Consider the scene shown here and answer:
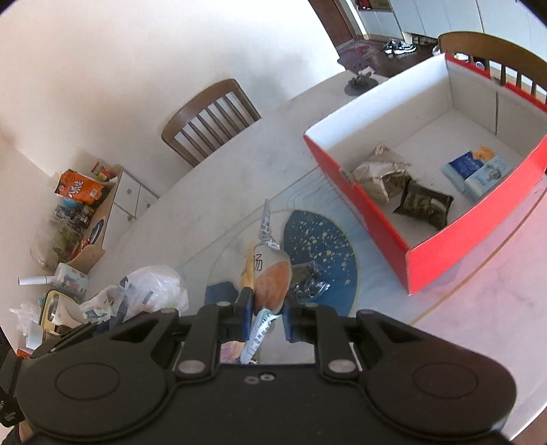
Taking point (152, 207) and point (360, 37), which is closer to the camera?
point (152, 207)

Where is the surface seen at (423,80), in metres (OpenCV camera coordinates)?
(0.227, -0.224, 0.271)

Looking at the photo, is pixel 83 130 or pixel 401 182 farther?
pixel 83 130

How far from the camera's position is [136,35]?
74.6 centimetres

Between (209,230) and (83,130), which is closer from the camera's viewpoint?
(209,230)

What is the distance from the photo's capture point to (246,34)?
0.908 m

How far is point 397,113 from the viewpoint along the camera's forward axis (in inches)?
11.97

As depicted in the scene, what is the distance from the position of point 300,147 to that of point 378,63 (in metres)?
2.162

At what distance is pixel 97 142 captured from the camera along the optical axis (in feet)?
3.330

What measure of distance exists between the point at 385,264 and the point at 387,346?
236 mm

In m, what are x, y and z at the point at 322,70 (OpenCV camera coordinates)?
(0.283, -0.861, 1.127)

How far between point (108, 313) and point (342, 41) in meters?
3.293

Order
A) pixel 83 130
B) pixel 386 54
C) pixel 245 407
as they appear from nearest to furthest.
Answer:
pixel 245 407 < pixel 83 130 < pixel 386 54

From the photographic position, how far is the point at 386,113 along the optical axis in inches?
11.87

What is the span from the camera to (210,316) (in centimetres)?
8.6

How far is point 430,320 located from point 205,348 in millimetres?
244

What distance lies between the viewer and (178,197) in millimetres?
623

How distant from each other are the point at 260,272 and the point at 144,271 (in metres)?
0.123

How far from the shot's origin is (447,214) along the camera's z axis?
0.247m

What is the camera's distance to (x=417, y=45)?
163.7 centimetres

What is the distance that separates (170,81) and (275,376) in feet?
4.131

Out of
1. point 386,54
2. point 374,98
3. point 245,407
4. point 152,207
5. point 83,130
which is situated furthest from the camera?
point 386,54

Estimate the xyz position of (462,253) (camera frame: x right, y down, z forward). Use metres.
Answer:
(0.201, 0.020, 0.209)
